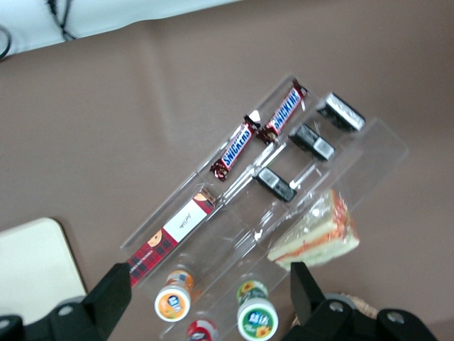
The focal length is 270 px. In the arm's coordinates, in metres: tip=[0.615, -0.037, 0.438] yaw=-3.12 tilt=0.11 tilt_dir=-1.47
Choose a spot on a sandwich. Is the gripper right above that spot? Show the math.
Sandwich: pixel (323, 234)
Where the gripper would land: (229, 192)
Offset right in the image ≈ 0.129 m
Offset up in the image ≈ -0.037 m
Image right, in the arm's axes = (cos(yaw), sin(yaw)) = (cos(-3.12), sin(-3.12)) = (-1.000, -0.022)
Image up, in the arm's axes = (-sin(yaw), cos(yaw)) = (0.022, -1.000)
Move = offset right × image right + offset up × image up = 0.129 × (-1.000, -0.022) + (-0.037) × (0.022, -1.000) = (-0.130, 0.034) m
Goal = tip + move = (0.615, -0.037) + (-0.130, 0.034) = (0.485, -0.003) m
Length of the move = √((-0.130)² + 0.034²) = 0.134 m
Lined up (within 0.02 m)? 0.134 ≥ 0.02, so no
